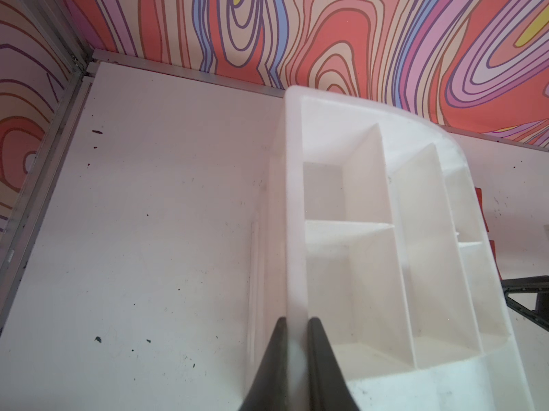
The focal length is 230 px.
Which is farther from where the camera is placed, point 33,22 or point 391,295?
point 33,22

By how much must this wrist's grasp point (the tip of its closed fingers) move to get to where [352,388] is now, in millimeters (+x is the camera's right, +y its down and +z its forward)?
(37, 54, 40)

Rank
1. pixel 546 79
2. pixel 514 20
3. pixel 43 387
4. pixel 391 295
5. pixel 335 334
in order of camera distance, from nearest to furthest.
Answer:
pixel 391 295 < pixel 335 334 < pixel 43 387 < pixel 514 20 < pixel 546 79

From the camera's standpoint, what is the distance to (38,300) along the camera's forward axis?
306mm

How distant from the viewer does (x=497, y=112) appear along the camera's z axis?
48.9 centimetres

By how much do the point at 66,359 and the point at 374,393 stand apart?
1.115 ft

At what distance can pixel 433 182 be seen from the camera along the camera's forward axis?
161 millimetres

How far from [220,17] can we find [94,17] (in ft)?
0.66

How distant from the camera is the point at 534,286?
0.915 feet

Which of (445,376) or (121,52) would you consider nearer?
(445,376)

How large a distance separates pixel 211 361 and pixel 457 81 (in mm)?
638

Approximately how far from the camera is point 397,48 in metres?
0.39

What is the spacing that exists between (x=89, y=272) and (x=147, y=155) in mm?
168

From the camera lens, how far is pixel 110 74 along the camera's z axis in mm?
412

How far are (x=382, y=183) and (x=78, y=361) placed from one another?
378mm

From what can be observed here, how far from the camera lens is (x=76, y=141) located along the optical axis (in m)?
0.37

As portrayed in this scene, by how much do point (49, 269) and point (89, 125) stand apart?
199 millimetres

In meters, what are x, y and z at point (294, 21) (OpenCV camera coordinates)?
(0.034, -0.281, 0.367)

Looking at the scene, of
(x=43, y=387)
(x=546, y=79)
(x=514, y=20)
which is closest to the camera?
(x=43, y=387)

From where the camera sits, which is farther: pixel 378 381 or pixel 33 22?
pixel 33 22

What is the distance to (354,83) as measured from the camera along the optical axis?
459 mm

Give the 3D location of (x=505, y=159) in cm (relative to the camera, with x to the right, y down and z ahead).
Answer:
(58.2, -11.0, 51.7)

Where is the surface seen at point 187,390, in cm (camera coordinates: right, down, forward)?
(-10.4, 21.1, 29.6)

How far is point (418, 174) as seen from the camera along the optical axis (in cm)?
17.0

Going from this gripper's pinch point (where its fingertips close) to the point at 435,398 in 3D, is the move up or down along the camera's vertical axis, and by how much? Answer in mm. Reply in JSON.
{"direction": "down", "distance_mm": 69}

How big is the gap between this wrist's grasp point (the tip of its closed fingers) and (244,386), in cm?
27.2

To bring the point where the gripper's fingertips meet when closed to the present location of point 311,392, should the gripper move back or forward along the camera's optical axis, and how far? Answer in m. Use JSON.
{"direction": "back", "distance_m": 0.021}
